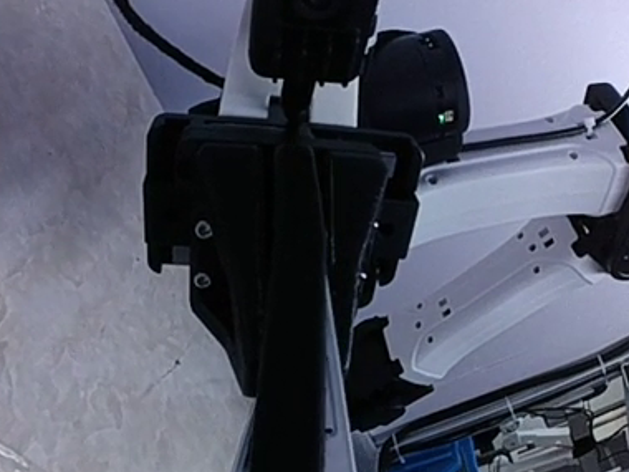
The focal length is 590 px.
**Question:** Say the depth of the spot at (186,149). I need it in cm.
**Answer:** 18.9 cm

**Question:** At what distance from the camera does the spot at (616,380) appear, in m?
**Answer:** 0.748 m

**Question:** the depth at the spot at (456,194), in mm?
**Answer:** 342 mm

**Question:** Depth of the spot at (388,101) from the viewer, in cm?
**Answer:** 27.7 cm

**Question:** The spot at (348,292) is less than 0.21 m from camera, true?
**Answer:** yes

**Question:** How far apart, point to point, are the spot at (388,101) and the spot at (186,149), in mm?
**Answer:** 123 mm

